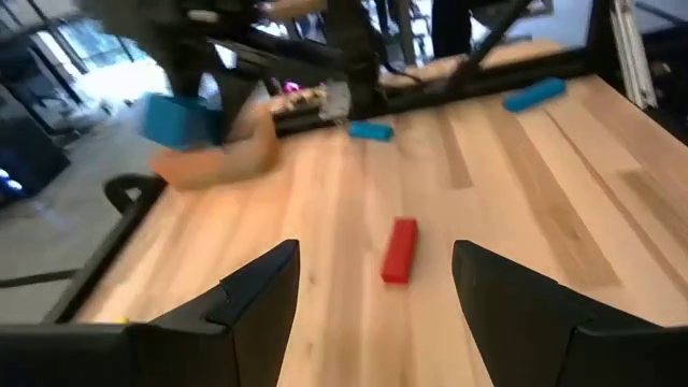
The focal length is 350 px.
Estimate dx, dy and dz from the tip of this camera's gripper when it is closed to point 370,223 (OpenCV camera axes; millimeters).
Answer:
(17, 12, 305)

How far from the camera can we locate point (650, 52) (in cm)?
50.6

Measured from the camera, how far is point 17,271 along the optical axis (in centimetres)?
198.2

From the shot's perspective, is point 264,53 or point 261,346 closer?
point 261,346

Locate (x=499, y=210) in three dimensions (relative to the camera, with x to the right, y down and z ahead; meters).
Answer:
(0.166, 0.014, 0.379)

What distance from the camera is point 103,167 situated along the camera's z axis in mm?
2802

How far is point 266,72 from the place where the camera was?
0.769 feet

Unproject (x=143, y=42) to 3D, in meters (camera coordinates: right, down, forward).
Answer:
(-0.136, -0.103, 0.230)

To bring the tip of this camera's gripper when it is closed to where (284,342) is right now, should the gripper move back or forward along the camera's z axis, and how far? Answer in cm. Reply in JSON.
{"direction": "back", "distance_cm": 2.1}

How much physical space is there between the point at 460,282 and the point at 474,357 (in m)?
0.210

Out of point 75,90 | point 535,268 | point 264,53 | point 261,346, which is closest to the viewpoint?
point 261,346

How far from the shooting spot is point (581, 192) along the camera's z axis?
367 mm

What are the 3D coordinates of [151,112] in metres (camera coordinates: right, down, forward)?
(-0.139, -0.060, 0.246)

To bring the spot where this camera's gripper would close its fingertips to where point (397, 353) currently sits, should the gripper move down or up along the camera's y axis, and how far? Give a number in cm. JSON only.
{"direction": "down", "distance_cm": 11.2}

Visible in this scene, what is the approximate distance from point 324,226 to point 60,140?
3.932m

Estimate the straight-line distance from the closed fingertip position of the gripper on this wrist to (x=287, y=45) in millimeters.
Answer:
172

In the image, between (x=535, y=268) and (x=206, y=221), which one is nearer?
(x=535, y=268)

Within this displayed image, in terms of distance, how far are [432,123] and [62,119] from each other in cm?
422.7

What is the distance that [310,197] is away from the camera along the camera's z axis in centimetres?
48.0

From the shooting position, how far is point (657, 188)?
34.6 centimetres

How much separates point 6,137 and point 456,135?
343.4 centimetres

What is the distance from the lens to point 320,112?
2.058 ft

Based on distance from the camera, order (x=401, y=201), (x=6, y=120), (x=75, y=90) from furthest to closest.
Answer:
(x=75, y=90) > (x=6, y=120) > (x=401, y=201)

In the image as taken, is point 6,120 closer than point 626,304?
No

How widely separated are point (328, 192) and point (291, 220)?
0.211 feet

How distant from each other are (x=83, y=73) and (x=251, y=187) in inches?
160.33

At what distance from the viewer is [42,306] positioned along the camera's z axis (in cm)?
170.2
